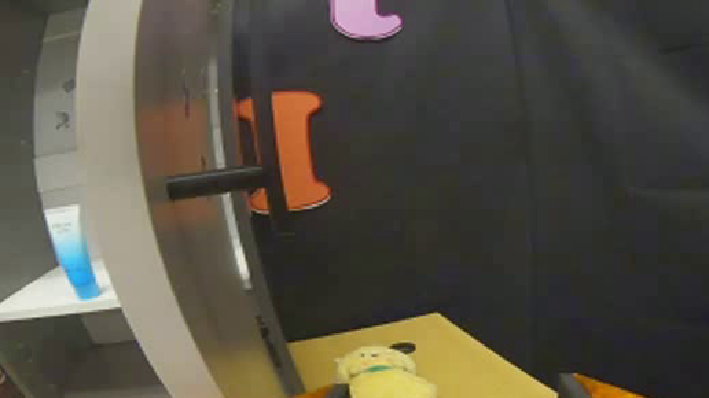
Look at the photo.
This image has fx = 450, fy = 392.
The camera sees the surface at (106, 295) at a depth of 498 mm.
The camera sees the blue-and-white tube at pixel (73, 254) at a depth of 465 mm.
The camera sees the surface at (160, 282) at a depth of 108 mm.
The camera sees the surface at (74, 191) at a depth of 705 mm.
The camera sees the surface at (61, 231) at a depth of 456 mm.
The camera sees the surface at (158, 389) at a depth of 629 mm.
